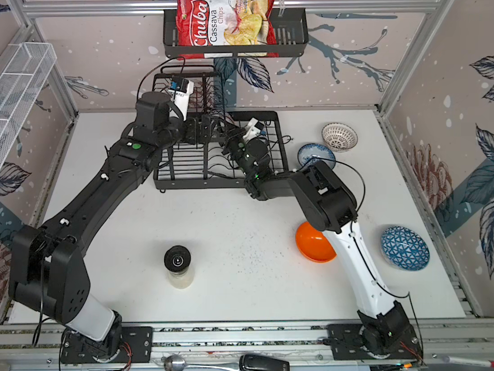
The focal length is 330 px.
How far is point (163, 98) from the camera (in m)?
0.64
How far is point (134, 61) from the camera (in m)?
1.14
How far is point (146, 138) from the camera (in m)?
0.64
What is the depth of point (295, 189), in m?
0.68
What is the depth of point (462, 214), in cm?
89.4
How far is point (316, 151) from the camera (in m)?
1.07
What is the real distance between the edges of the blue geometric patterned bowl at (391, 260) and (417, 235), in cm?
9.5
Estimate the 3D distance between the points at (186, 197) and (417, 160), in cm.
78.4
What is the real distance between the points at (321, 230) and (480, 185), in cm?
49.7
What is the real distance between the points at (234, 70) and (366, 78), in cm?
48.6
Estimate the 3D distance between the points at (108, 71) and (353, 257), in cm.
95.8
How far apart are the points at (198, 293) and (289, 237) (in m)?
0.29
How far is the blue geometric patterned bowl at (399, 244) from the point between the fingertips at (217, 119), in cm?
61.7
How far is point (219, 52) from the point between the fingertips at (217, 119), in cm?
20.6
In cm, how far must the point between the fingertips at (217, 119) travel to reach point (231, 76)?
24.9
